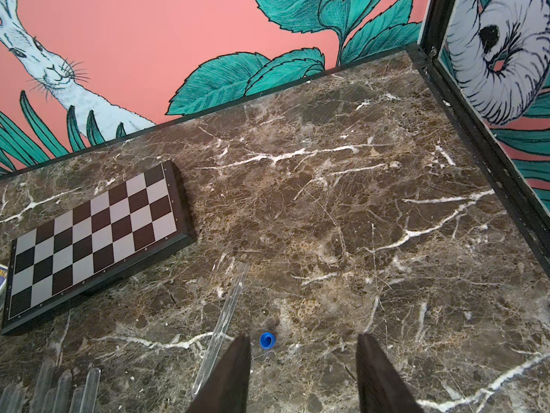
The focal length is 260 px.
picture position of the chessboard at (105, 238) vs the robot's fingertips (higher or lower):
Higher
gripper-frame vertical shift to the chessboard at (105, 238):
5.2 in down
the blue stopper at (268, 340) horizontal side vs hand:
Left
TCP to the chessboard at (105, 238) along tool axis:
10.2 in
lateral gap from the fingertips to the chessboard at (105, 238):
11.6 in left
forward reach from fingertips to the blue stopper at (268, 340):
5.6 in
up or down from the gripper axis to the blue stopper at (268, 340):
Down
